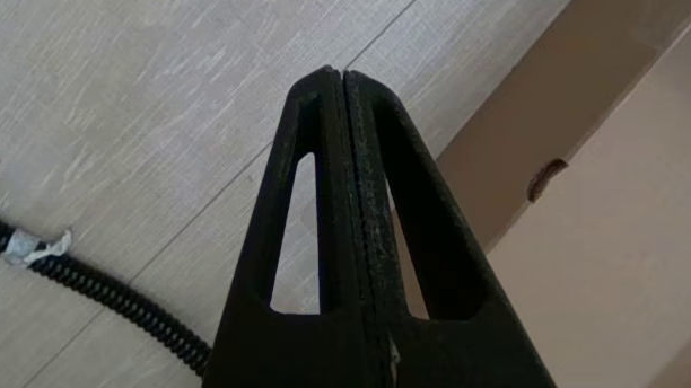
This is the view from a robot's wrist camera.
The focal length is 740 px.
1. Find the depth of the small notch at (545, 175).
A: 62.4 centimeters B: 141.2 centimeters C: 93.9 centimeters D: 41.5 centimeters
D
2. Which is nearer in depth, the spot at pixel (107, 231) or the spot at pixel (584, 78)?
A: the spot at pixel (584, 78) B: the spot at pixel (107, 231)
A
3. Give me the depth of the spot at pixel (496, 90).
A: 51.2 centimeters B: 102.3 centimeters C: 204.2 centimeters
A
